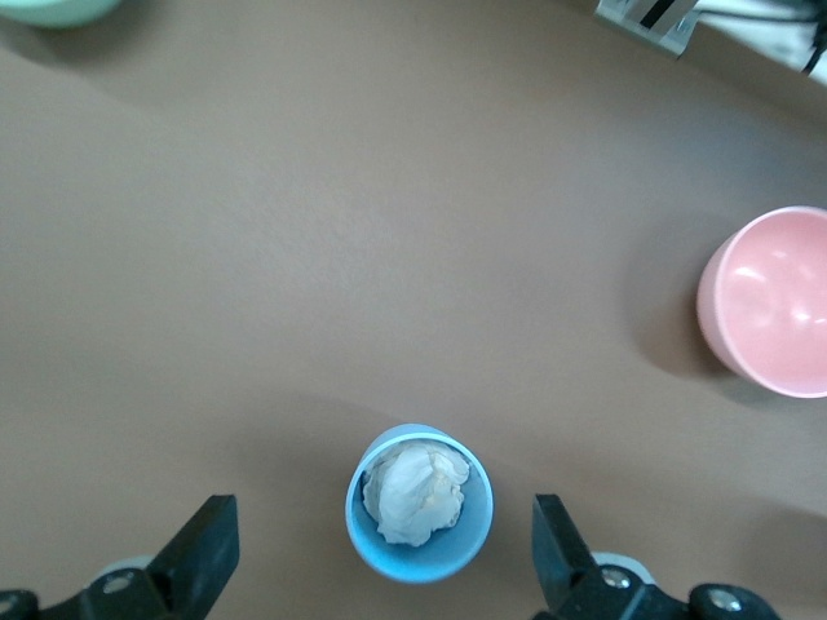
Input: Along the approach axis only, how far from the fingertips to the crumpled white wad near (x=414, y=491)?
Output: 0.134m along the approach axis.
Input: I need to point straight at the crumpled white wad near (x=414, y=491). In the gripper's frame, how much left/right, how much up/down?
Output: Move the gripper 0.008m to the right and 0.056m down.
